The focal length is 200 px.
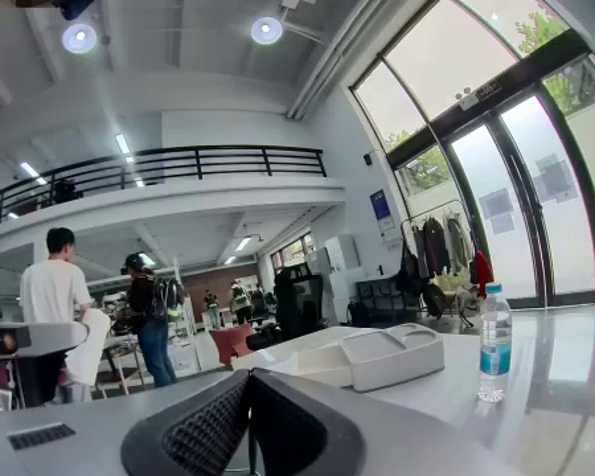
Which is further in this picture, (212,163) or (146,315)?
(212,163)

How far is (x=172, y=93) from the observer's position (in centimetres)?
328.9

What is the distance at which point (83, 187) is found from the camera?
2310 millimetres

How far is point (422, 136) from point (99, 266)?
23.845ft

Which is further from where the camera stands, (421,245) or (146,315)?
(421,245)

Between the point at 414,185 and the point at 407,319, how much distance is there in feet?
7.125

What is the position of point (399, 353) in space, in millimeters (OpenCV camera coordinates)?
(261, 267, 428)

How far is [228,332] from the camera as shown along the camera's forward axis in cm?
252.8

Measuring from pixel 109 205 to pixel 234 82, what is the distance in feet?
12.755

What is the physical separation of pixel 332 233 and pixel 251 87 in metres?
3.888

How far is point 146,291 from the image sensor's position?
1.456 meters

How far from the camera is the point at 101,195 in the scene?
2.081m

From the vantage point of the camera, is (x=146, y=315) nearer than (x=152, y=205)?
Yes

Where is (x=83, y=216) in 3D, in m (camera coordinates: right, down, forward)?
(-3.058, -0.460, 1.937)

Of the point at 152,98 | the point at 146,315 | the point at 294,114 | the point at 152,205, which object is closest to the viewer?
the point at 146,315

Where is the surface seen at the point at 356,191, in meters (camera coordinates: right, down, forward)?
(1.133, -0.902, 3.902)

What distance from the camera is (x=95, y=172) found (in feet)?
7.880

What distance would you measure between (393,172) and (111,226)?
4693 millimetres

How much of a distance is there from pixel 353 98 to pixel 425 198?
2.418 meters

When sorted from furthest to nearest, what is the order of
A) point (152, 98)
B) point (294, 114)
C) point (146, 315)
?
point (294, 114)
point (152, 98)
point (146, 315)

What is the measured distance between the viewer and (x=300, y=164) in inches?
164.68

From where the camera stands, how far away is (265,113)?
14.407ft

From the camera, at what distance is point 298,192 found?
3.676 meters
